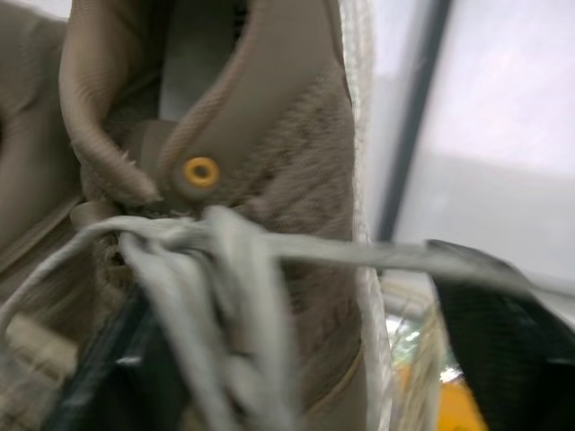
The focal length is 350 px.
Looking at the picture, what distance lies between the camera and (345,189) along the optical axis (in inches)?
3.70

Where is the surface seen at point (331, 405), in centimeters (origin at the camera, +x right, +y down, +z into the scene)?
(1.5, 6.0, 11.1)

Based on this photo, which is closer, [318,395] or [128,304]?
[128,304]

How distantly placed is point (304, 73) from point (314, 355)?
3.01 inches

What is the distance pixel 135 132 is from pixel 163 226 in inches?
1.29

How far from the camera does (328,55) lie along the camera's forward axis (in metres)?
0.088

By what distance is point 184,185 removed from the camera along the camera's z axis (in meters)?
0.080

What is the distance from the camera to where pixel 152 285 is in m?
0.066

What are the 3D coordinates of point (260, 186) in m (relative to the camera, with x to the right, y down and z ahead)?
(-0.006, -0.007, 0.084)

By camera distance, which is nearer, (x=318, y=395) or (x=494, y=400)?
(x=494, y=400)

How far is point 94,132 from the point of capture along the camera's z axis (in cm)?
8.1

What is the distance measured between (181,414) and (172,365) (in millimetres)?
11

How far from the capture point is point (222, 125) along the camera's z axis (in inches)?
3.05

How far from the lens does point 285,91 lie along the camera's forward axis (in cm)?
8.6

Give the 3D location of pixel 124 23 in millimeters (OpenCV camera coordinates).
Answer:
(-47, -56, 101)

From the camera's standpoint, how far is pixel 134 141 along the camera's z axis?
0.089 m

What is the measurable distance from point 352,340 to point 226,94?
0.271ft

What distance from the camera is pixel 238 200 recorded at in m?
0.083

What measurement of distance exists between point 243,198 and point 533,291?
6.6 centimetres

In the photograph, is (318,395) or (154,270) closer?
(154,270)
